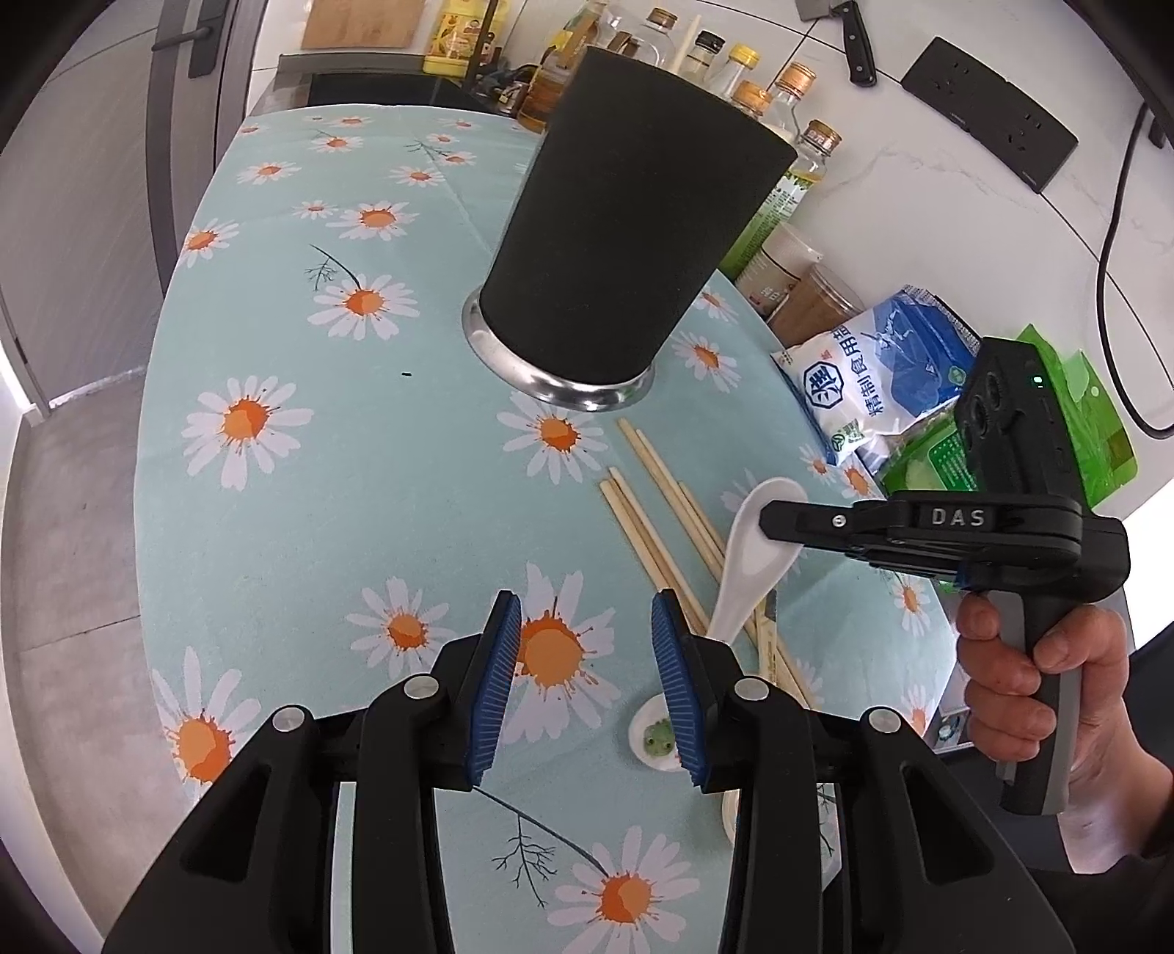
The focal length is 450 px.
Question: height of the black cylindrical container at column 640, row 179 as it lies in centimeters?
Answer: Its top is 15.5 centimetres up.

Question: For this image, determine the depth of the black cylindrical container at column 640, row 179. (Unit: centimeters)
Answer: I'd estimate 14.0 centimetres.

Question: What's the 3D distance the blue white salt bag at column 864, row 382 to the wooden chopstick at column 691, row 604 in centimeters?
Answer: Straight line: 25.8 centimetres.

